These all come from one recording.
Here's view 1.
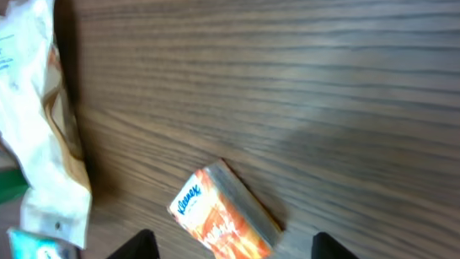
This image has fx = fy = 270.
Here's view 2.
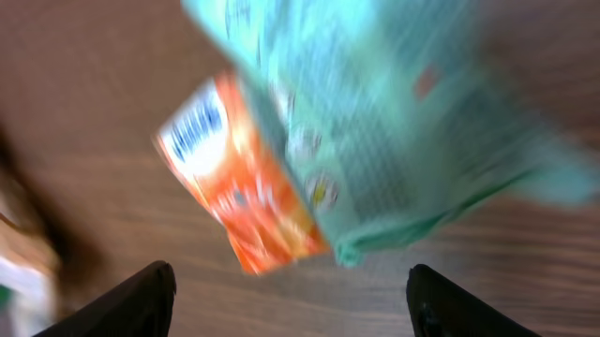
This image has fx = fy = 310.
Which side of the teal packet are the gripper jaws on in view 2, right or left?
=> left
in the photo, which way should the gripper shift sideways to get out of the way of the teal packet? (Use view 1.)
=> right
